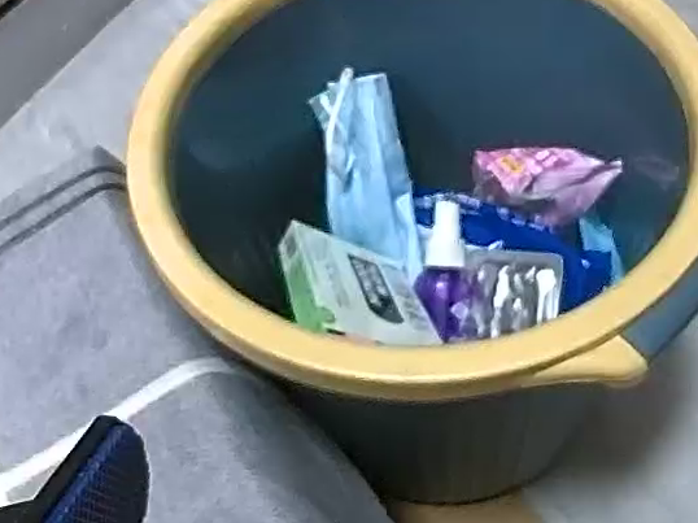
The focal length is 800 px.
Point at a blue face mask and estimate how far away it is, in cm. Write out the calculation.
Pixel: (362, 142)
Opposite edges: (326, 180), (408, 168)
Span in the image = √((408 − 326)² + (180 − 168)²) = 83 px
True span ≈ 4.8 cm
Distance = focal length × true span / span in the image = 800 × 4.8 / 83 = 46.3 cm
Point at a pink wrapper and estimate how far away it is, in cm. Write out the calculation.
Pixel: (549, 182)
Opposite edges: (474, 164), (601, 197)
Span in the image = √((601 − 474)² + (197 − 164)²) = 131 px
True span ≈ 7.2 cm
Distance = focal length × true span / span in the image = 800 × 7.2 / 131 = 44.0 cm
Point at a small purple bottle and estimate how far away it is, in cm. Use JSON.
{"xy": [441, 287], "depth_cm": 43.6}
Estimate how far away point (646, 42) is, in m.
0.37
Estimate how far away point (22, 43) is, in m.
0.71
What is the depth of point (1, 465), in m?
0.28
